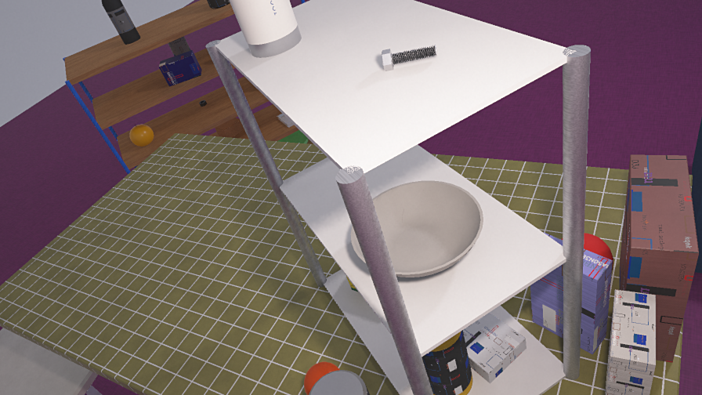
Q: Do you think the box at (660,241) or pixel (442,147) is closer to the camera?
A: box at (660,241)
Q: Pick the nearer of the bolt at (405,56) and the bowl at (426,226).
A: bolt
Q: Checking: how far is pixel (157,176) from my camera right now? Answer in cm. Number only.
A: 134.0
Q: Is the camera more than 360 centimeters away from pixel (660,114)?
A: No.
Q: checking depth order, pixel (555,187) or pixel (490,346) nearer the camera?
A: pixel (490,346)
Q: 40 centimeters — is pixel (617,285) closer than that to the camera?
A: No.
